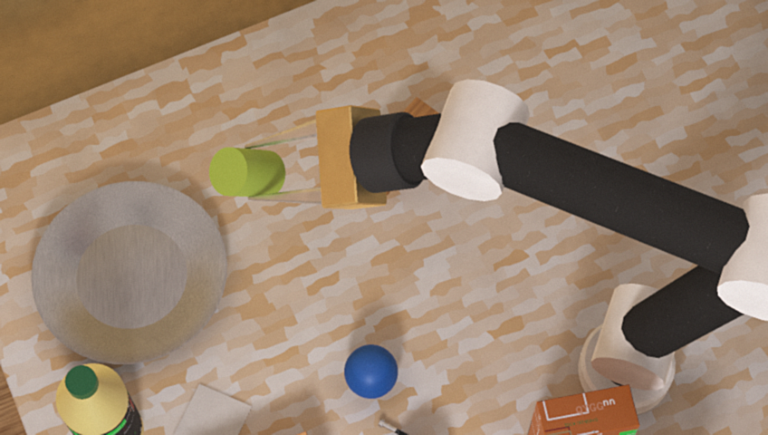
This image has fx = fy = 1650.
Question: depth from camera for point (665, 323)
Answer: 5.0 feet.

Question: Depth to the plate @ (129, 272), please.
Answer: 5.9 feet.

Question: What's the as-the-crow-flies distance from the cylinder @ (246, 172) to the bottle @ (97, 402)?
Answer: 0.9 feet.

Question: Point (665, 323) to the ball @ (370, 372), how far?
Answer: 1.1 feet.

